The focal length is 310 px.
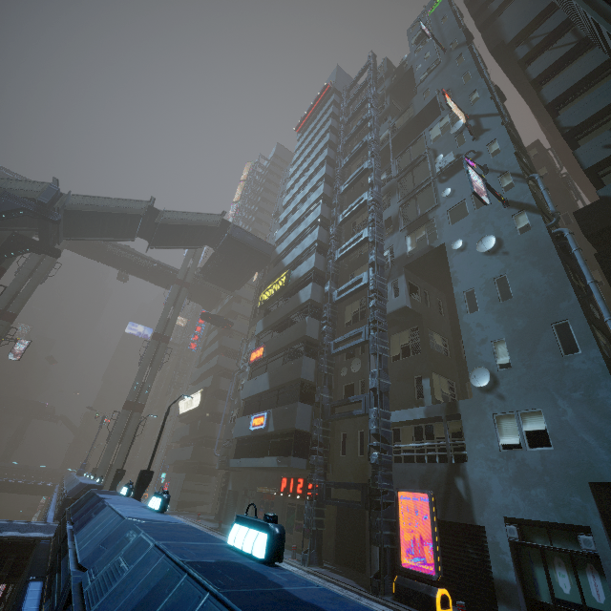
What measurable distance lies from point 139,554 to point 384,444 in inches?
445

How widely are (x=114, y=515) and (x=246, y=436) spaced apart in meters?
16.1

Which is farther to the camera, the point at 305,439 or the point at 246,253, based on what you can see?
the point at 246,253

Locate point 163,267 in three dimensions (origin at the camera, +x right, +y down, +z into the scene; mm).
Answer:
(-21535, -5728, 46406)

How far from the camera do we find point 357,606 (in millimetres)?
2703

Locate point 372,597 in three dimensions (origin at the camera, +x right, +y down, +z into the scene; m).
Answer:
(2.39, 10.34, 10.83)

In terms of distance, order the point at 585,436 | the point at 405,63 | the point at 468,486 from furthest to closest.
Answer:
the point at 405,63 → the point at 468,486 → the point at 585,436

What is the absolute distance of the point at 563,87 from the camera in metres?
16.9

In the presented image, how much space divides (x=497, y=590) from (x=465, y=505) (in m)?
2.38

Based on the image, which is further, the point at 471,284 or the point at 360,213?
the point at 360,213

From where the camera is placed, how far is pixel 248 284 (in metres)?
51.8

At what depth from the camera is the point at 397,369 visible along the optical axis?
62.0ft

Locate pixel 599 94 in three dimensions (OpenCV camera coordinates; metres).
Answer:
(14.55, -10.48, 15.14)

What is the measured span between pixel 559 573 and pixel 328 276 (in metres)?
19.6

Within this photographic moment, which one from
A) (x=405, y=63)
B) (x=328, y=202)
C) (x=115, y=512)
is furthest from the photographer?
(x=405, y=63)

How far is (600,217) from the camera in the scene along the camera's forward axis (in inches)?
513

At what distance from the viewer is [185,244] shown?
34.3 metres

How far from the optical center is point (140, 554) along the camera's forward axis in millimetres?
4340

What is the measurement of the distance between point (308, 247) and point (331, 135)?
16.1m

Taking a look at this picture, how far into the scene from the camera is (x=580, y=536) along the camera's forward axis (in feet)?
29.3

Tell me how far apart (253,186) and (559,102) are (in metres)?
65.6

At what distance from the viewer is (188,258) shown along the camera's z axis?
47.7 m

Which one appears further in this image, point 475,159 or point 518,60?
point 518,60
